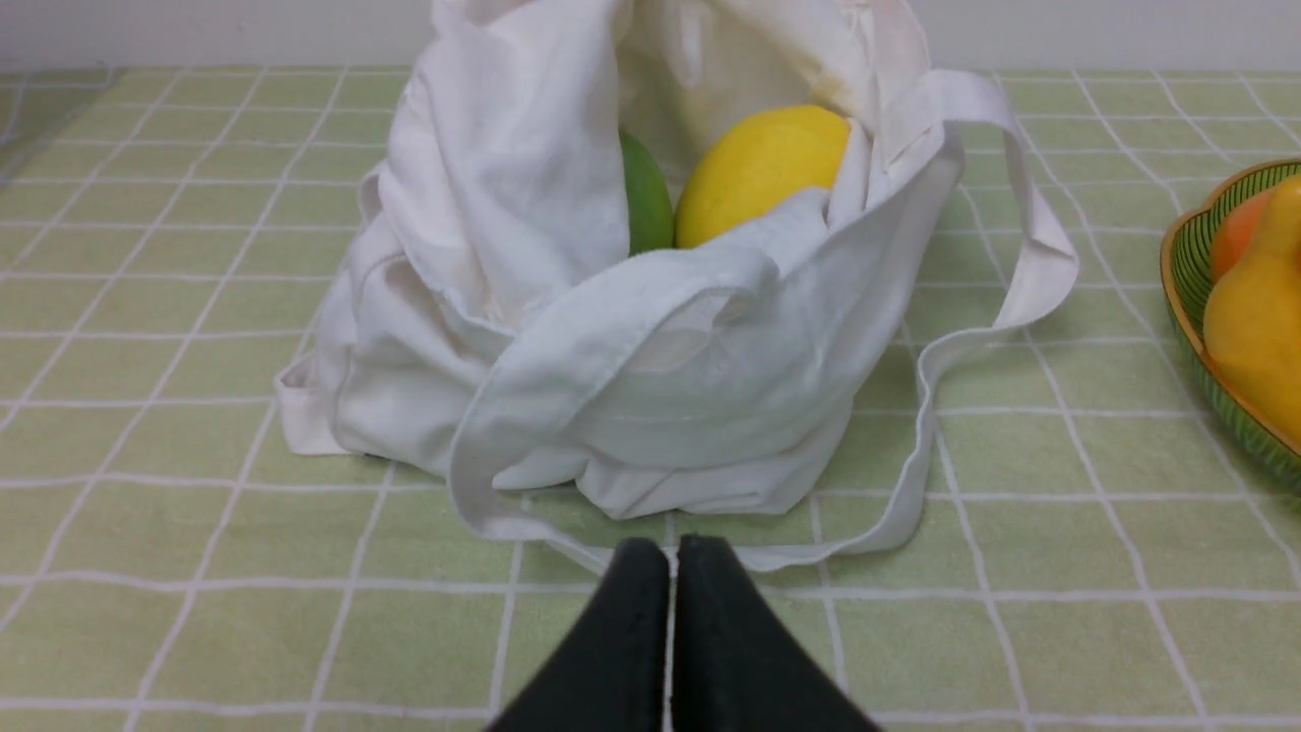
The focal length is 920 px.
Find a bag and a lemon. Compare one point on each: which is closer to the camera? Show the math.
Bag: at (535, 362), depth ≈ 20.5 cm
Lemon: at (775, 156), depth ≈ 32.5 cm
Comparison: 20.5 < 32.5
Closer: bag
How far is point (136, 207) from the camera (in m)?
0.416
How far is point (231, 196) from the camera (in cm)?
42.5
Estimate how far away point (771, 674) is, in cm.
8.2
